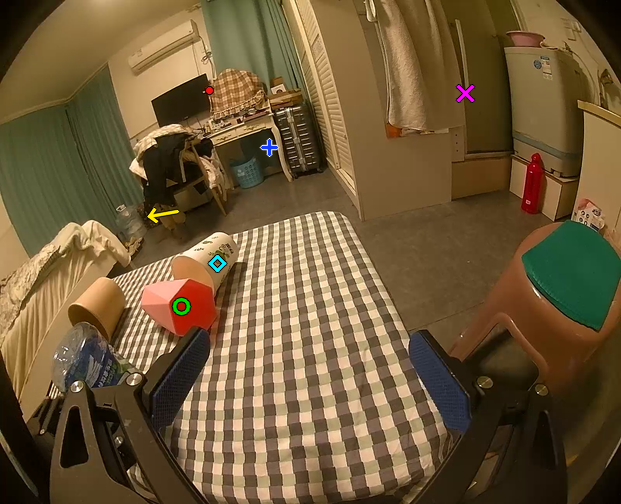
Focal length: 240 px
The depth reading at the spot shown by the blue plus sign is 231.5 cm.
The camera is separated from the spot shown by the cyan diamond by 27.9 cm.
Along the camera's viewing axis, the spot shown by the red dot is 187.2 cm out.
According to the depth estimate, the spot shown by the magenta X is 88.3 cm from the camera.
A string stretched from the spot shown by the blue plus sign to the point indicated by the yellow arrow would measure 139.7 cm.
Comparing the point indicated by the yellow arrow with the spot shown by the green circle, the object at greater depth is the point indicated by the yellow arrow.
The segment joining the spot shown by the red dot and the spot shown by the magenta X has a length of 231.6 cm.
